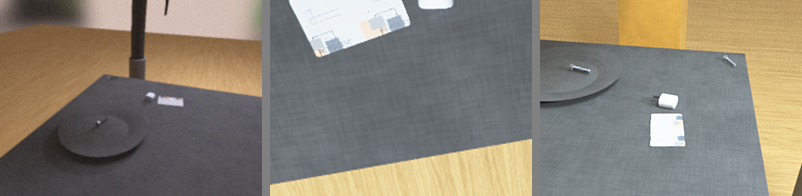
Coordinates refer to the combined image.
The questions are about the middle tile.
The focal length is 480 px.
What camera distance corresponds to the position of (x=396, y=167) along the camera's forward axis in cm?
127.8

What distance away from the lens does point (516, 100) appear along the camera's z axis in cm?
41.6

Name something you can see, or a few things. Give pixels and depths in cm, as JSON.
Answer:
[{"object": "card", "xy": [351, 10], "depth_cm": 39.2}]

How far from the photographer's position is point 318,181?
1315 mm

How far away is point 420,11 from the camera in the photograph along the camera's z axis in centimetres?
38.8

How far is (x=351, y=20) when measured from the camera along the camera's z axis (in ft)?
1.299
